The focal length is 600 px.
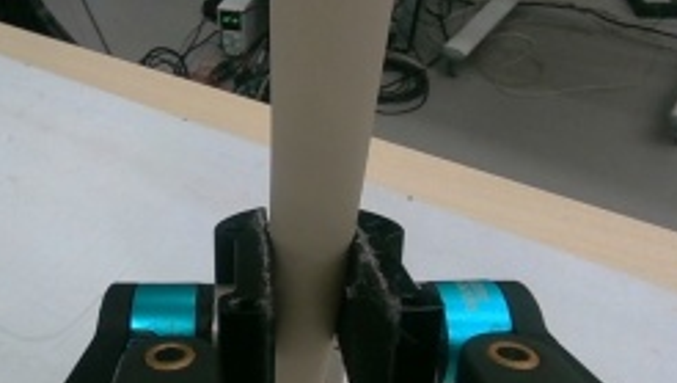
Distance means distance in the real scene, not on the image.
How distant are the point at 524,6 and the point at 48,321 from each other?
1.99m

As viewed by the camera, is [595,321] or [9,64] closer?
[595,321]

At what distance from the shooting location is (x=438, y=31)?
1.94 metres

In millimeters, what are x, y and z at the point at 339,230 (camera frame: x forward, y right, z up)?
(97, 0, -6)

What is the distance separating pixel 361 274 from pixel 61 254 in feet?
1.14

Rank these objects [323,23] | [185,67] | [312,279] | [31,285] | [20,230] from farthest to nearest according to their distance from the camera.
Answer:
[185,67]
[20,230]
[31,285]
[312,279]
[323,23]

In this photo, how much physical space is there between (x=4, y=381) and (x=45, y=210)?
0.14 meters

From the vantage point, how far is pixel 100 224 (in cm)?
40.3

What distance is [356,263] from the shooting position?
0.317 feet

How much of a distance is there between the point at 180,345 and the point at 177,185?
38.4cm

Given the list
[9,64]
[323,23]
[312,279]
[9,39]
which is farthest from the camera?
[9,39]

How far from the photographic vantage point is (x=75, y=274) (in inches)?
14.54

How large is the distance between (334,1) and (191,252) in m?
0.33

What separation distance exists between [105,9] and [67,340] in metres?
1.99

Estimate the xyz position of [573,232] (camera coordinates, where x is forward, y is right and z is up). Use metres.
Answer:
(0.416, 0.150, -0.028)

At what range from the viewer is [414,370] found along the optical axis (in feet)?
0.26

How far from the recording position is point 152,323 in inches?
3.09

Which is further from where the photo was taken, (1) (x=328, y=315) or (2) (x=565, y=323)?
(2) (x=565, y=323)

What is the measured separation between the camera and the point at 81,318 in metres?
0.34

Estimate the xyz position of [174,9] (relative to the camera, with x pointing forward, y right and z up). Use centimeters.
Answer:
(206.2, -57.0, 62.9)

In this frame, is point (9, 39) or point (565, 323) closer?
point (565, 323)

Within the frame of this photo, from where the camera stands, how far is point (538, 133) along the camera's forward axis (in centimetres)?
156.8

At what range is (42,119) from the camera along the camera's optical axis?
0.49 m
